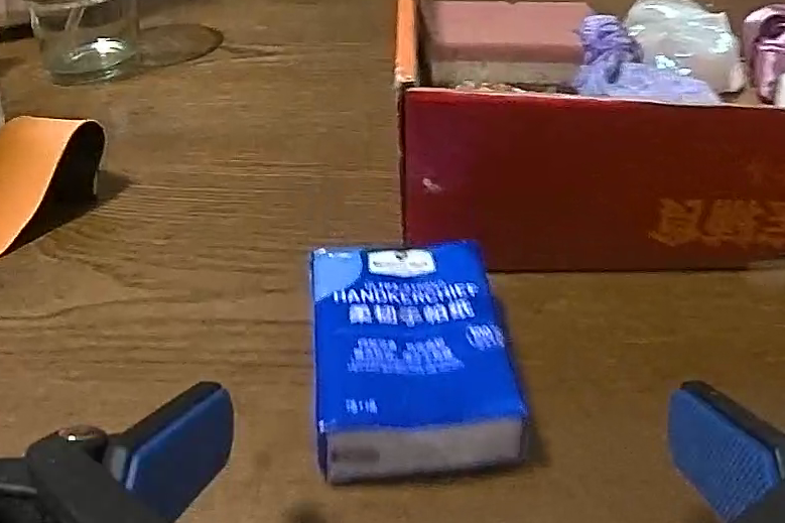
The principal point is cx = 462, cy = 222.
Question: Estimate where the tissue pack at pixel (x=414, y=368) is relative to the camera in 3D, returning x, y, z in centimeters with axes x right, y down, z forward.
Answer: (-1.0, 4.1, 19.2)

